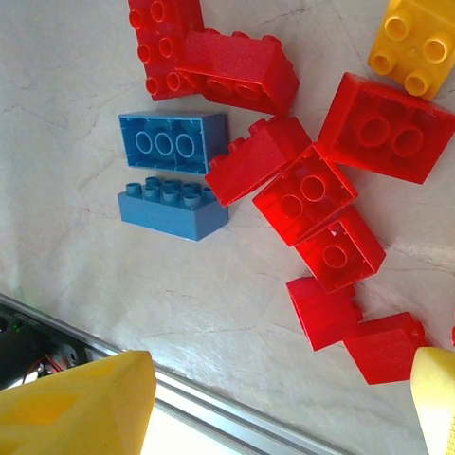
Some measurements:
For the gripper to line itself up with the red lego at 380,130, does it need to move left or right?
Answer: right
With a reach of 0.05 m from the fingertips, would the gripper be able to touch the yellow lego at 425,35 without moving the arm? Reply YES or NO.
Answer: NO
Image-space vertical direction of the yellow lego at 425,35 relative to the red lego at 380,130: up or down?
Answer: up
Say the robot moves its gripper 0.06 m forward in the direction it's pointing. Would the fingertips end up past where they'd be level with the red lego at 380,130? Reply YES or NO.
Answer: NO
